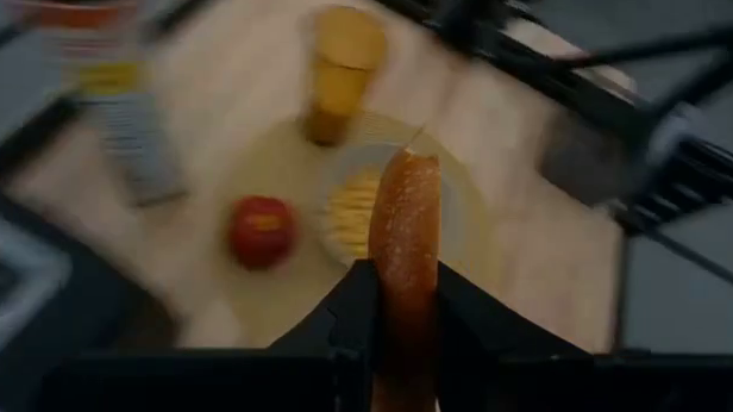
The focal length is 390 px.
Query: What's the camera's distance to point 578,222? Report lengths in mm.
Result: Point 578,222 sits about 581 millimetres away.
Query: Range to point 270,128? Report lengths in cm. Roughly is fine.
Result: Around 51 centimetres.
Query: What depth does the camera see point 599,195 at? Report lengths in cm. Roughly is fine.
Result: Depth: 59 centimetres.
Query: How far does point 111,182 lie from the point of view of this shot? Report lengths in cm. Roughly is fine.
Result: Close to 43 centimetres.
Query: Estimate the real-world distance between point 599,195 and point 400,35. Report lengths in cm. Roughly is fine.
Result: That's roughly 41 centimetres.
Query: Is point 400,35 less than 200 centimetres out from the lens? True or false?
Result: True.
